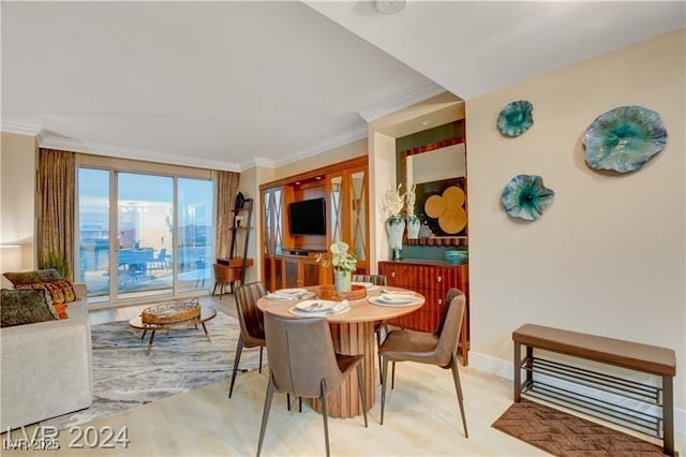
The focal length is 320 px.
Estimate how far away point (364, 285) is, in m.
2.80
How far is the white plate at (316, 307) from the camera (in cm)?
203.7
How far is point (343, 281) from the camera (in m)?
2.41
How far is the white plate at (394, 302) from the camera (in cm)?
217.2
